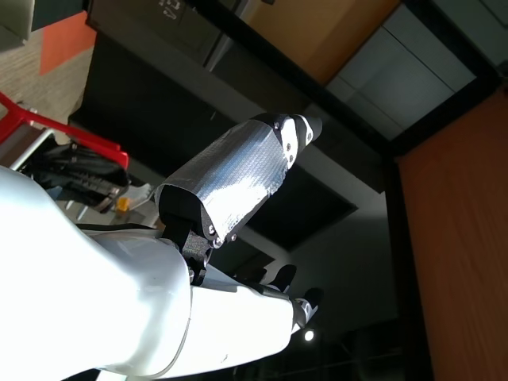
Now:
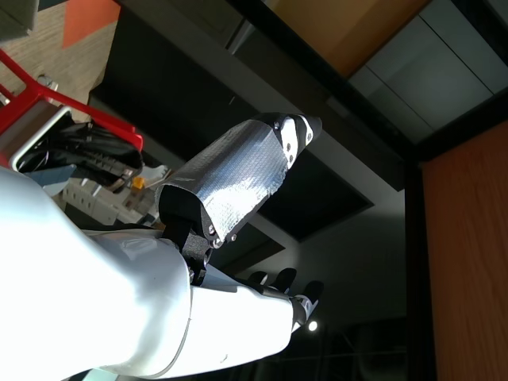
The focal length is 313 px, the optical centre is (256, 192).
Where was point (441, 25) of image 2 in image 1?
[404, 35]
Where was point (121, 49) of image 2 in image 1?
[99, 73]
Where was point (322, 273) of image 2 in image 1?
[314, 281]
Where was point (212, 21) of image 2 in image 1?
[188, 41]
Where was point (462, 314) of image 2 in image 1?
[445, 287]
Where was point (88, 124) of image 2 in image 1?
[72, 145]
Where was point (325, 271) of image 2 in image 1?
[316, 278]
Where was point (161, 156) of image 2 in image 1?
[144, 176]
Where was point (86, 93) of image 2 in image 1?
[65, 118]
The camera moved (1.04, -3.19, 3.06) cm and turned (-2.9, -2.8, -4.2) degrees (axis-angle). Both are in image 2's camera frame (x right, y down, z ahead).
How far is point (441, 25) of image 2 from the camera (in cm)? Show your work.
In image 1: (404, 35)
Lens distortion: small
With the camera's turn undone = (404, 35) rotated by (2.9, 2.8, 4.2) degrees = (440, 23)
Shift in y = 23 − 25 = -2 px, too small to triangulate
Depth ≈ 169.7 cm
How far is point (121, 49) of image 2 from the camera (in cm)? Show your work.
In image 1: (99, 73)
Lens distortion: small
With the camera's turn undone = (99, 73) rotated by (2.9, 2.8, 4.2) degrees = (124, 47)
Shift in x = 124 − 121 = 3 px, too small to triangulate
Depth ≈ 262.4 cm
